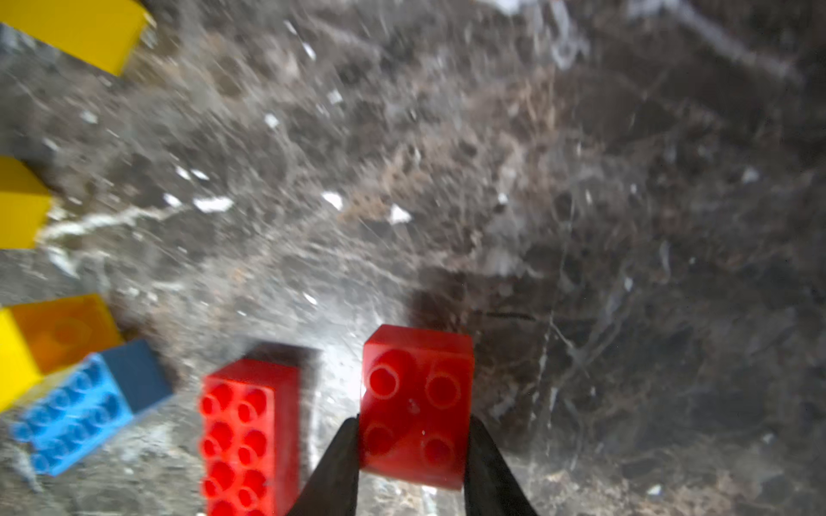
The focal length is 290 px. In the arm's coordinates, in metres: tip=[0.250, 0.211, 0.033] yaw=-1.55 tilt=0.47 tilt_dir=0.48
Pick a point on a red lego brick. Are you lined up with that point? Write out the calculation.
Red lego brick: at (417, 366)
Going straight down, the gripper lands at: (410, 430)
Error right in the picture ≈ 0.003 m
Error up in the picture ≈ 0.023 m
Picture right, in the arm's axes = (cos(yaw), sin(yaw)) = (cos(-1.55), sin(-1.55)) = (0.021, -1.000)
Picture up, in the arm's axes = (-sin(yaw), cos(yaw)) = (1.000, 0.021)
Move = error right × picture right + error up × picture up = 0.003 × (0.021, -1.000) + 0.023 × (1.000, 0.021) = (0.023, -0.003) m
New position = tip + move = (0.250, 0.211) + (0.023, -0.003) = (0.273, 0.208) m
Length of the move = √(0.023² + (-0.003)²) = 0.023 m
Lined up (within 0.02 m)? 0.023 ≥ 0.02, so no
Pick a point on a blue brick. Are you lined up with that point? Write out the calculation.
Blue brick: at (84, 411)
Going straight down, the gripper lands at: (410, 430)
Error right in the picture ≈ -0.150 m
Error up in the picture ≈ -0.013 m (measured in the arm's xy plane; from this camera angle, the point appears above the landing spot)
Picture right, in the arm's axes = (cos(yaw), sin(yaw)) = (cos(-1.55), sin(-1.55)) = (0.021, -1.000)
Picture up, in the arm's axes = (-sin(yaw), cos(yaw)) = (1.000, 0.021)
Move = error right × picture right + error up × picture up = -0.150 × (0.021, -1.000) + (-0.013) × (1.000, 0.021) = (-0.016, 0.150) m
New position = tip + move = (0.250, 0.211) + (-0.016, 0.150) = (0.234, 0.361) m
Length of the move = √((-0.016)² + 0.150²) = 0.151 m
Lined up (within 0.02 m)? 0.151 ≥ 0.02, so no
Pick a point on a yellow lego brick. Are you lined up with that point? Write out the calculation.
Yellow lego brick: at (93, 29)
Going straight down, the gripper lands at: (410, 430)
Error right in the picture ≈ -0.133 m
Error up in the picture ≈ 0.139 m
Picture right, in the arm's axes = (cos(yaw), sin(yaw)) = (cos(-1.55), sin(-1.55)) = (0.021, -1.000)
Picture up, in the arm's axes = (-sin(yaw), cos(yaw)) = (1.000, 0.021)
Move = error right × picture right + error up × picture up = -0.133 × (0.021, -1.000) + 0.139 × (1.000, 0.021) = (0.136, 0.136) m
New position = tip + move = (0.250, 0.211) + (0.136, 0.136) = (0.386, 0.347) m
Length of the move = √(0.136² + 0.136²) = 0.192 m
Lined up (within 0.02 m)? 0.192 ≥ 0.02, so no
